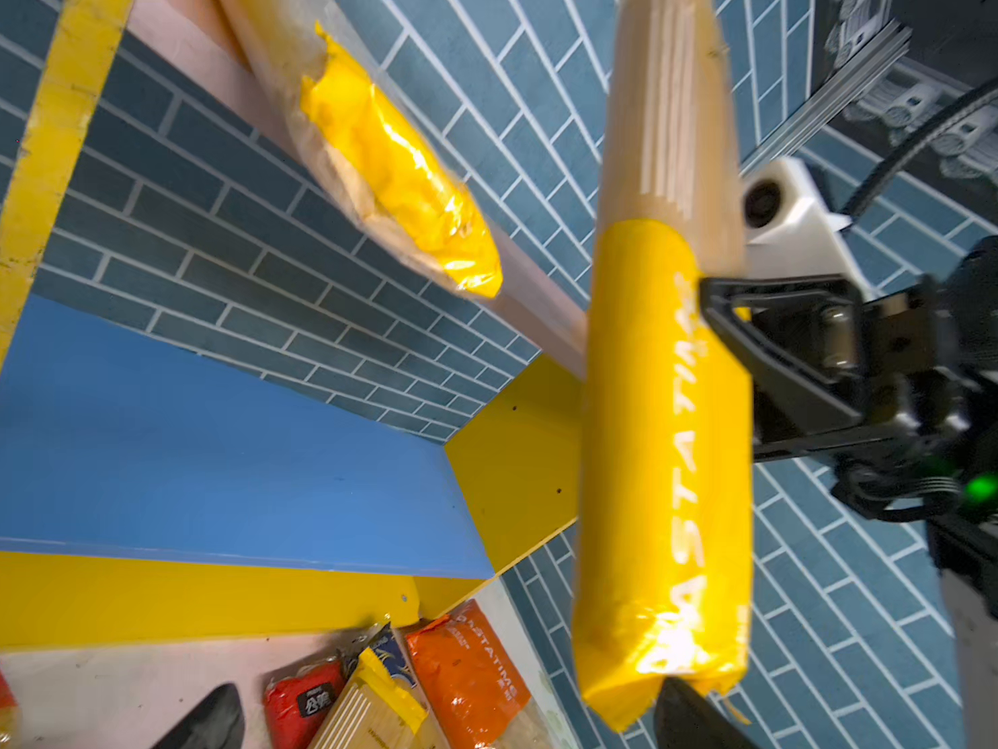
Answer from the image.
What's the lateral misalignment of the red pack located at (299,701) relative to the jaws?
left: 13.6 cm
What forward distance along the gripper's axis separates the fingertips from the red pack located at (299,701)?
22.1 cm
